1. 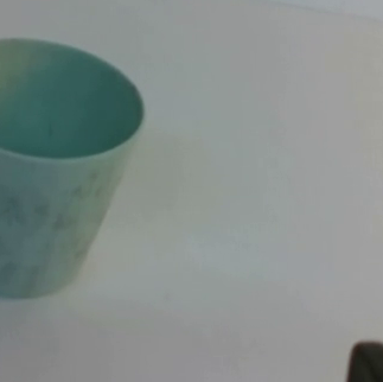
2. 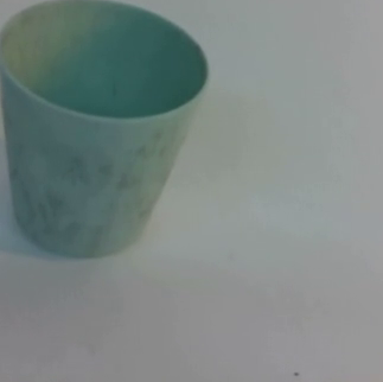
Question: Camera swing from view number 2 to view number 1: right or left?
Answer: Right

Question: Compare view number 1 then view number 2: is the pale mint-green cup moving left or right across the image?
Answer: Right

